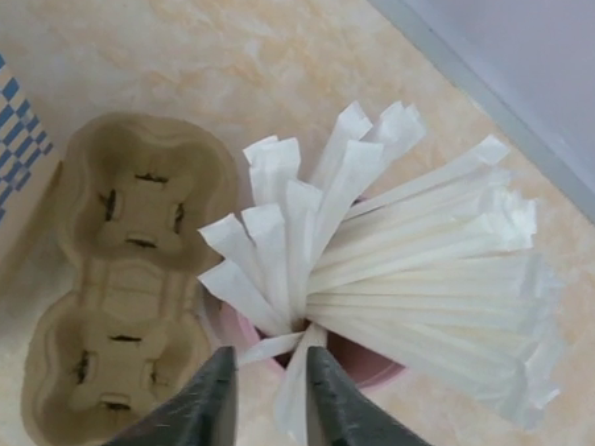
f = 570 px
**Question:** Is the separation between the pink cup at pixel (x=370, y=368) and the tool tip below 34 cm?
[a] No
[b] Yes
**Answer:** [b] Yes

